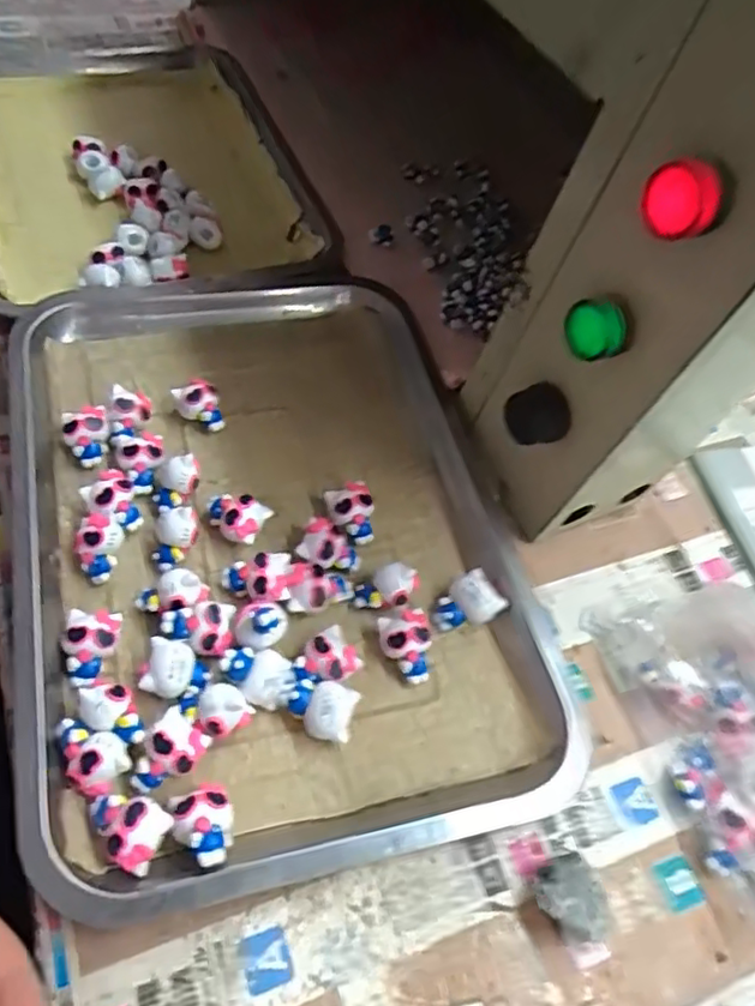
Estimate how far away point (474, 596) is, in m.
0.361
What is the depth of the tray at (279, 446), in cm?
39.6
